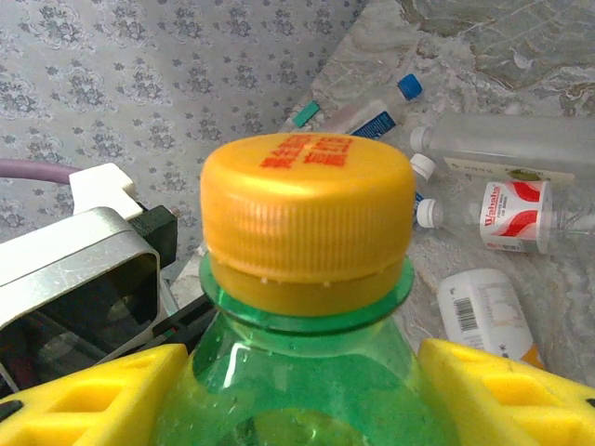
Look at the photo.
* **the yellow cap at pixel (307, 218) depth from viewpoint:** 5.6 cm.
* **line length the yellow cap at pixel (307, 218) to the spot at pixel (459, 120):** 40.6 cm.
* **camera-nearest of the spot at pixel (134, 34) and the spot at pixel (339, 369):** The spot at pixel (339, 369).
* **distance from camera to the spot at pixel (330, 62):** 66.9 cm.
